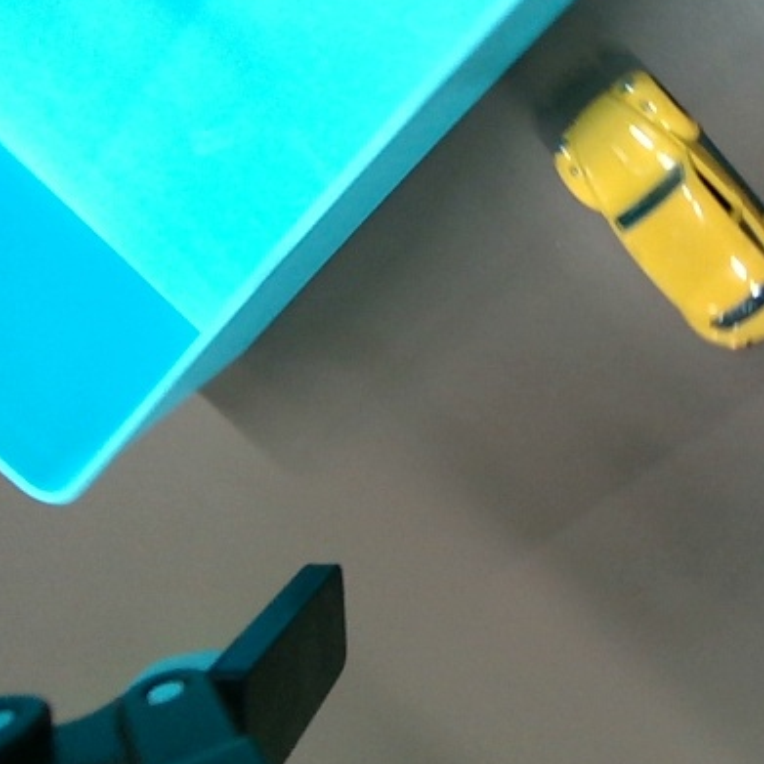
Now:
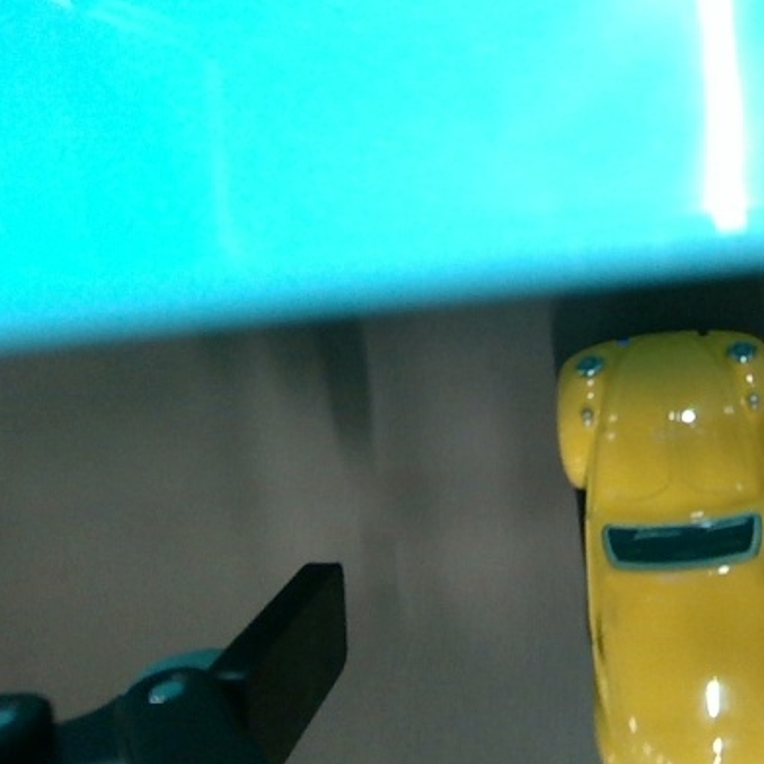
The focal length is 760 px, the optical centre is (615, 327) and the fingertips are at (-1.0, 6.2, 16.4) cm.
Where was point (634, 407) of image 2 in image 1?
[592, 152]
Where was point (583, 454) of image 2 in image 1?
[585, 191]
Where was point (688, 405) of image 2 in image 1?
[615, 133]
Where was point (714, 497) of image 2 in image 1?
[650, 166]
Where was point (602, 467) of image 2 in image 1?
[597, 190]
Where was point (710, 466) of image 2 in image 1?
[639, 151]
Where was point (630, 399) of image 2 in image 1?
[588, 150]
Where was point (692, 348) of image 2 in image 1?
[606, 102]
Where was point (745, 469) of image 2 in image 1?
[662, 145]
